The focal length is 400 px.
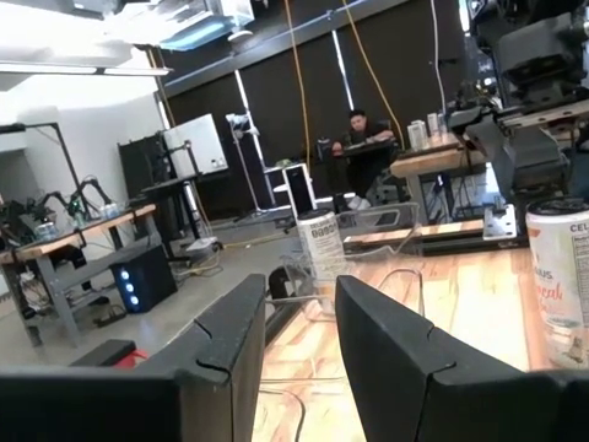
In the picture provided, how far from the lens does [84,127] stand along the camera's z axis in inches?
179.27

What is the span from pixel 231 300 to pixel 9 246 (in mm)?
3577

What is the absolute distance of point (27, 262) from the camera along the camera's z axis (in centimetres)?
318.7

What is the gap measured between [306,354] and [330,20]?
429.6 centimetres

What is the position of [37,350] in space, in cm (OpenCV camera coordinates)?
(-219.3, 110.6, 320.3)

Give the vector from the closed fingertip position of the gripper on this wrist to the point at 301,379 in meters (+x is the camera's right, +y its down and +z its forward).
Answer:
(0.005, 0.173, 0.371)

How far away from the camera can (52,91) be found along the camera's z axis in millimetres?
4392

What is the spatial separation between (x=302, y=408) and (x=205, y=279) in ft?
12.10

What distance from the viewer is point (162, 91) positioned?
5.21 metres

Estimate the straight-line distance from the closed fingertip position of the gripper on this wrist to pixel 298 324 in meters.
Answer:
0.53

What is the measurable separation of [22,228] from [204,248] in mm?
2012

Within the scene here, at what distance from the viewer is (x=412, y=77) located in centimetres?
397.3

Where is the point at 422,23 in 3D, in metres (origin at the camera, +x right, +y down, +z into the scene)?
(1.202, -1.857, 3.838)

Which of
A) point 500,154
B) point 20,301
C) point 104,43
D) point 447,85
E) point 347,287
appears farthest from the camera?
point 104,43

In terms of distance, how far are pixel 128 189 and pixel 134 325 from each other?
212.8 cm

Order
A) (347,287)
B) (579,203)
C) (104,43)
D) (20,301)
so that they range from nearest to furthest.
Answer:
(347,287), (579,203), (20,301), (104,43)

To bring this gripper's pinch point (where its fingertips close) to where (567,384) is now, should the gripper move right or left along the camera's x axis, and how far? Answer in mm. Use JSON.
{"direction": "right", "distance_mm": 22}

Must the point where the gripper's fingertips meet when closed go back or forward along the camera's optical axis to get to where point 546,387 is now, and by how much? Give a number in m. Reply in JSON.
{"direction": "back", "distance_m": 0.072}

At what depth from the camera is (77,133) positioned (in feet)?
14.76

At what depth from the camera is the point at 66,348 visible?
3106 millimetres

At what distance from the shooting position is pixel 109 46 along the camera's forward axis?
171.79 inches

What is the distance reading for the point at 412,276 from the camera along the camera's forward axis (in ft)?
2.23

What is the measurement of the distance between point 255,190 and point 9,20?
9.676ft

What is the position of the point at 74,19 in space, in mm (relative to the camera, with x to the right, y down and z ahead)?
(-2018, -1849, 3488)

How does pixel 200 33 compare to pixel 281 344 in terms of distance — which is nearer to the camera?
pixel 281 344

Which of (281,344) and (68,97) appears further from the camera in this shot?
(68,97)

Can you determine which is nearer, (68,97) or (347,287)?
(347,287)
